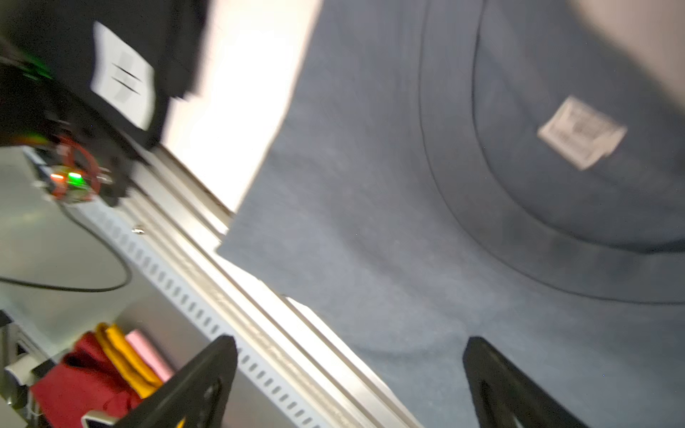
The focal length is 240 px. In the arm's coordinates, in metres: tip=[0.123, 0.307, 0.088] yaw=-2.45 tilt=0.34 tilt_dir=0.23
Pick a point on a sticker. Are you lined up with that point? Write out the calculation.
Sticker: at (122, 82)
Where the gripper would land: (379, 259)
Offset right in the picture ≈ -0.190 m
Offset up in the picture ≈ 0.107 m
Picture right, in the arm's axes = (cos(yaw), sin(yaw)) = (cos(-2.45), sin(-2.45)) = (-0.770, -0.638)
Picture up, in the arm's axes = (-sin(yaw), cos(yaw)) = (0.638, -0.770)
Move = offset right × picture right + offset up × picture up = -0.190 × (-0.770, -0.638) + 0.107 × (0.638, -0.770) = (0.215, 0.039) m
Target = tip + move = (0.123, 0.307) + (0.215, 0.039) = (0.338, 0.346) m
Length of the move = √(0.215² + 0.039²) = 0.219 m
Lined up (within 0.02 m)? 0.219 ≥ 0.02, so no
